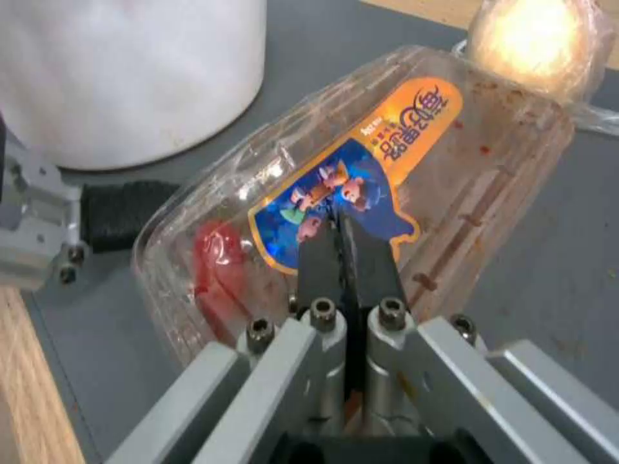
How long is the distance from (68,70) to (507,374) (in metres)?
0.210

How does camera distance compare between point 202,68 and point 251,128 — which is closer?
point 202,68

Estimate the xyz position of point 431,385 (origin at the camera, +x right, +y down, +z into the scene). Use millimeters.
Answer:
(29, 28, 75)

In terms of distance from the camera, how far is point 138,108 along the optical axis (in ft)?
0.600

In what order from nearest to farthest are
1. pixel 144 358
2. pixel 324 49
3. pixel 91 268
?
pixel 144 358 → pixel 91 268 → pixel 324 49

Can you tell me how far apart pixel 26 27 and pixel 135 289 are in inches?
4.01

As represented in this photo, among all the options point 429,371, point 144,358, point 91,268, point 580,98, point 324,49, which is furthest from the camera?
point 324,49

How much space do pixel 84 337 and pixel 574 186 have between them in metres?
0.274

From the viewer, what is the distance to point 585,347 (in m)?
0.133

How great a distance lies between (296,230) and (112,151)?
0.130m

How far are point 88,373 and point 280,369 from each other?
0.391ft

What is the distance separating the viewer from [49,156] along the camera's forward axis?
20.0 cm

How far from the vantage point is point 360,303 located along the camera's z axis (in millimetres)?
97

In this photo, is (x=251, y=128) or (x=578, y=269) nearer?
(x=578, y=269)

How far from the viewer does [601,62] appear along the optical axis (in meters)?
0.205

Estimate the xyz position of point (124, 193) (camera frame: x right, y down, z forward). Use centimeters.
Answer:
(-10.1, -1.6, 16.9)

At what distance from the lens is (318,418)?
90 mm

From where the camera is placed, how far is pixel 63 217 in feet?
0.489

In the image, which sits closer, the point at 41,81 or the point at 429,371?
the point at 429,371

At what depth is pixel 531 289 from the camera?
0.149 m

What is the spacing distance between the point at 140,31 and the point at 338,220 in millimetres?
126

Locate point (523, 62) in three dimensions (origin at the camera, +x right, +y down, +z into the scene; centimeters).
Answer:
(14.1, -8.4, 20.6)

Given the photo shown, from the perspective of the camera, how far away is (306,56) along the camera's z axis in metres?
0.304
